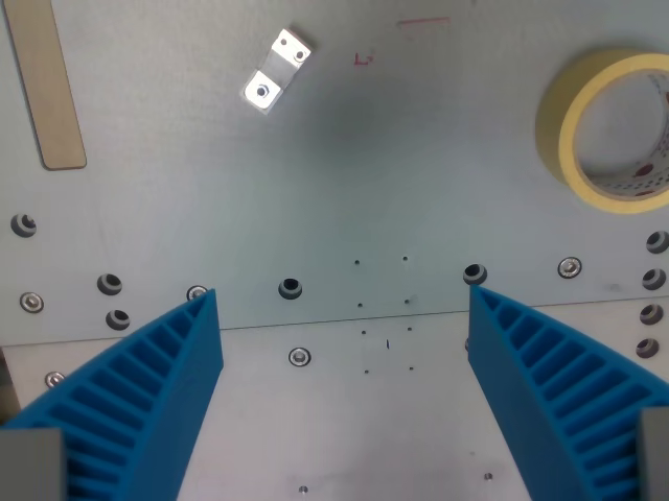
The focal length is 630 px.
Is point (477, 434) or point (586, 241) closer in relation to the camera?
point (586, 241)

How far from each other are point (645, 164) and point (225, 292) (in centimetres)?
32.0

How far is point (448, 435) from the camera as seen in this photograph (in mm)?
550

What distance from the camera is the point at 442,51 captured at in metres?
0.420

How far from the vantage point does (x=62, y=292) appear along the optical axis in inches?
19.34

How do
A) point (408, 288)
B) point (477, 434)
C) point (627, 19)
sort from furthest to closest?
point (477, 434)
point (408, 288)
point (627, 19)

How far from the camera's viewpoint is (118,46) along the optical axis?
0.417 m

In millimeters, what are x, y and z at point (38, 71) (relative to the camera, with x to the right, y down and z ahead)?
(-199, -123, 423)

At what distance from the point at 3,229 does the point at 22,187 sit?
38mm

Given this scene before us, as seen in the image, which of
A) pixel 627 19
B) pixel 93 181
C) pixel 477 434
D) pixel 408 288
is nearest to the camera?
pixel 627 19

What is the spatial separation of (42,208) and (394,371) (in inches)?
11.74

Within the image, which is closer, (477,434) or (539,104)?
(539,104)

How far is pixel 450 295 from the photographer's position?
1.626 ft

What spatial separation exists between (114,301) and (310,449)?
210mm

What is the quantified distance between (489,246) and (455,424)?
0.544 feet

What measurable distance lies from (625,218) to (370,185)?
0.191 metres

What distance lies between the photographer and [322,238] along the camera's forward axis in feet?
1.558

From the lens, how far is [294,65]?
396mm

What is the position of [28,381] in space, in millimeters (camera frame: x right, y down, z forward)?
(-254, 103, 525)

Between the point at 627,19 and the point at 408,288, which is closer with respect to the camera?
the point at 627,19

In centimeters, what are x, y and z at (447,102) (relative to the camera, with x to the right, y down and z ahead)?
(7.5, -10.6, 43.4)

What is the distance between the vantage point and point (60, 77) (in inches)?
16.73

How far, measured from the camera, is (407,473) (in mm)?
565
